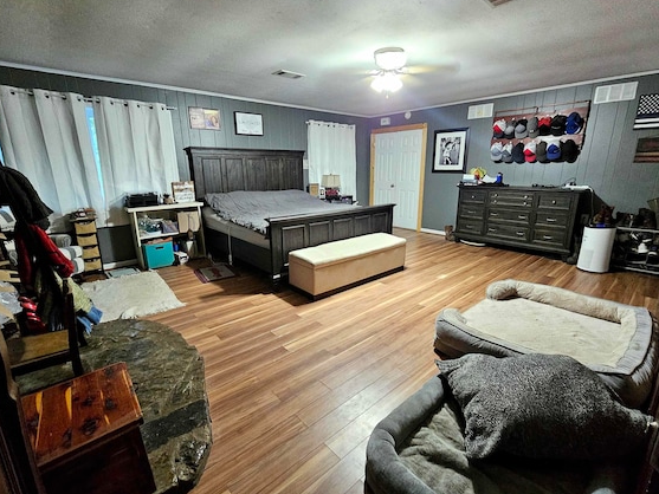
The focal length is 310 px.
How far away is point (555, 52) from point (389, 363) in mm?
3330

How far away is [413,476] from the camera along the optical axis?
3.88ft

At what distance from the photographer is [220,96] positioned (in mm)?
4638

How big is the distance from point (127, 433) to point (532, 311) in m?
2.73

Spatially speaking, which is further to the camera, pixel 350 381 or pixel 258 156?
pixel 258 156

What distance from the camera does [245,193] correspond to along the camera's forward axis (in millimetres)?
4820

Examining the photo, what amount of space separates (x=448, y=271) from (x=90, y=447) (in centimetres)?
378

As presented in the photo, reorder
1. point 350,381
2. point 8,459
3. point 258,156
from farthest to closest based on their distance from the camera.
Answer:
point 258,156
point 350,381
point 8,459

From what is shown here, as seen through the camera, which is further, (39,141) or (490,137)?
(490,137)

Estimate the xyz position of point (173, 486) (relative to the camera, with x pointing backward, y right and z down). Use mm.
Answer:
(-1320, -663, 1016)

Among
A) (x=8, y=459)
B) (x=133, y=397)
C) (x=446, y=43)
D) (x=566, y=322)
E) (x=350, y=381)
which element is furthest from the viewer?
(x=446, y=43)

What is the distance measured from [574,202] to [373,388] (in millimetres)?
3971

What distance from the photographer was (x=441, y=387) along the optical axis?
1681 millimetres

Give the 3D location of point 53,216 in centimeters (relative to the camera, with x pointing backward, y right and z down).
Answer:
(-362, -322, -35)

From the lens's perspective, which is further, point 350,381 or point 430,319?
point 430,319

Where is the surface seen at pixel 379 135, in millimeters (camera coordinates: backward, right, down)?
(-6741, 1068, -2413)

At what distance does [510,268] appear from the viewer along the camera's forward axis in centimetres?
407

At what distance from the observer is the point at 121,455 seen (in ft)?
3.62

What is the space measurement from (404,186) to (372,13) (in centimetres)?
448

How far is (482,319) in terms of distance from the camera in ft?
7.87

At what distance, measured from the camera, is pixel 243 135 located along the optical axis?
5.00 metres

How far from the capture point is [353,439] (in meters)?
1.58

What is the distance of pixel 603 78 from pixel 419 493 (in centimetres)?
525
